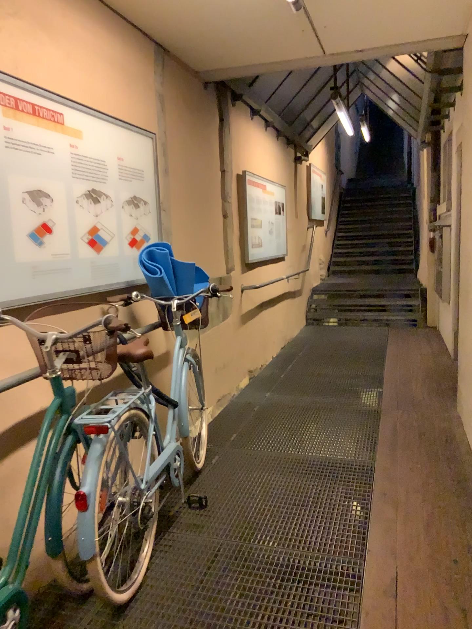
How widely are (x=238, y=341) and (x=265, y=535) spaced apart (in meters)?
2.52

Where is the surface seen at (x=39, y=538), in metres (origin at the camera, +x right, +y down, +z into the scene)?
(-0.66, 0.77, 1.75)

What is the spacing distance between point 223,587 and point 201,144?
3.38 m

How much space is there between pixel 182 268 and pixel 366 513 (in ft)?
5.13

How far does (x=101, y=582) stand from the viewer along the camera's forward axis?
1836 mm

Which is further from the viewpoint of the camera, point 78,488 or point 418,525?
point 418,525

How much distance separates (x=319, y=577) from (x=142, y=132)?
2.54 metres

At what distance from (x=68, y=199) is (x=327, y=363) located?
3197 mm

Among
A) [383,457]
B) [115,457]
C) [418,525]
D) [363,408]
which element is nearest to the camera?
[115,457]

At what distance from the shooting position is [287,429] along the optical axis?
357 cm

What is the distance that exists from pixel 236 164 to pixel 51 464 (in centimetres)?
363

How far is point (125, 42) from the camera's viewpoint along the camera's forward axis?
2.96 metres

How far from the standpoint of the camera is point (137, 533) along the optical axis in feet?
6.83

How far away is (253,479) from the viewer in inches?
114

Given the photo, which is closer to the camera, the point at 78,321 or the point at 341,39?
the point at 78,321

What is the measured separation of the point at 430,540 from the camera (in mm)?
2256

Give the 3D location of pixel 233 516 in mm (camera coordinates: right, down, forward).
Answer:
(-7, 1017, 2547)

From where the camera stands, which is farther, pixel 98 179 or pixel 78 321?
pixel 98 179

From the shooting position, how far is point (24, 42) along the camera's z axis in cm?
218

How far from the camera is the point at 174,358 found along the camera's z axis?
8.78 ft

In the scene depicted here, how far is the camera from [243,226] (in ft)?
16.2

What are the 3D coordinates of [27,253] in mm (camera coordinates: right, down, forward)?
(-839, -220, 2107)

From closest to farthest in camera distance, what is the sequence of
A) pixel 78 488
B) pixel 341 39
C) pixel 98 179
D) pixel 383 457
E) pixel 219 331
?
pixel 78 488, pixel 98 179, pixel 383 457, pixel 341 39, pixel 219 331
